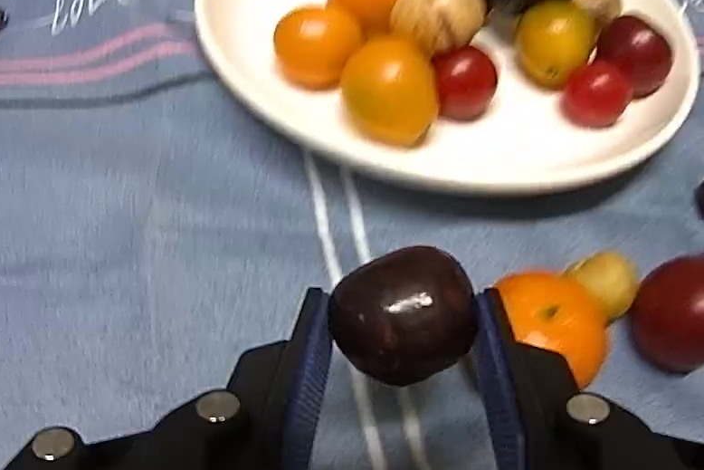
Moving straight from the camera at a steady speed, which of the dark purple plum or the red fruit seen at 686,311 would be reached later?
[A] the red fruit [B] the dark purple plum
A
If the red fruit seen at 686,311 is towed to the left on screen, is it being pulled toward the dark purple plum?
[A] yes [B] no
A
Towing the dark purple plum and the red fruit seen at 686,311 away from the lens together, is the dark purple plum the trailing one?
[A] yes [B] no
A
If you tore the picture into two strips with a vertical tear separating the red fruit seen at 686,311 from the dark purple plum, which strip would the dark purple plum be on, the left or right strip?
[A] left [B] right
A
